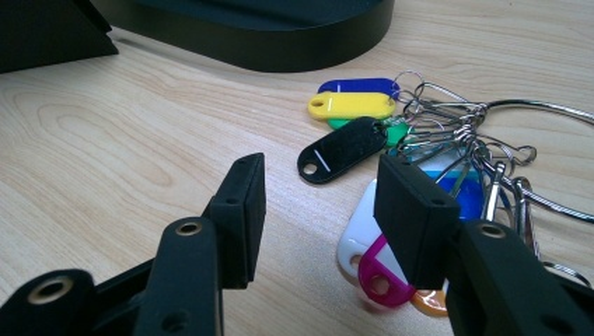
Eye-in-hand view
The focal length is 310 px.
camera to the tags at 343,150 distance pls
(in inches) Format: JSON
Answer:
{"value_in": 5.8}
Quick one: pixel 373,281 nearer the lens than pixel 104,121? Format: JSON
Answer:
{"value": true}
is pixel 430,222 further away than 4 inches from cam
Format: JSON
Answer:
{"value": false}
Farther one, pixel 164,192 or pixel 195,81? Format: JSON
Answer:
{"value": "pixel 195,81"}
